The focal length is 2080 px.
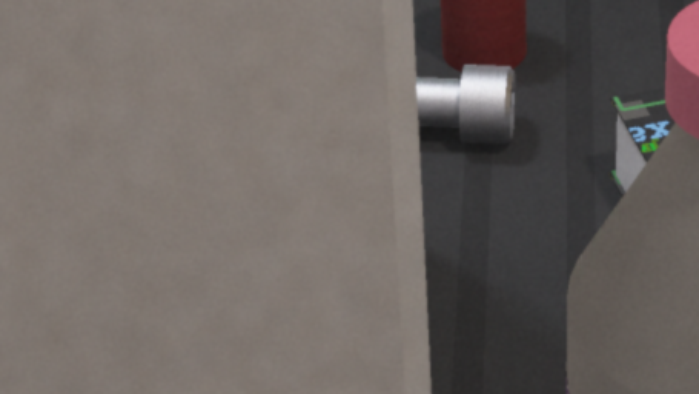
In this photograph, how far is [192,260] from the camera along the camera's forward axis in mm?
262

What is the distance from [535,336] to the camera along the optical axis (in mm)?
593

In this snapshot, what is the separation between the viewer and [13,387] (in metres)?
0.274

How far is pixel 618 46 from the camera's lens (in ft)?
2.301

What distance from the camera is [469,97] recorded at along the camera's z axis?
648 mm

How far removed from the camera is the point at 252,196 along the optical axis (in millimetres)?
255

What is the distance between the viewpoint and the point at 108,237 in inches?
10.19
